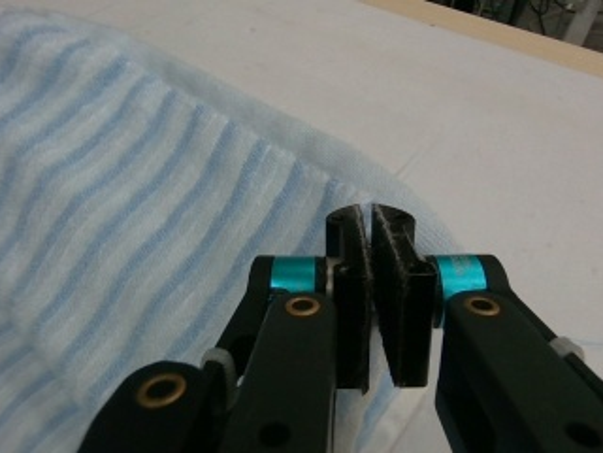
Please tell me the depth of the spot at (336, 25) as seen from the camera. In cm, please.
33.8 cm

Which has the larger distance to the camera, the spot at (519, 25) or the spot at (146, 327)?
the spot at (519, 25)

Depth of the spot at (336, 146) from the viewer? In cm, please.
16.8 cm

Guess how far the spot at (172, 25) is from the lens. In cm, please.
35.4 cm

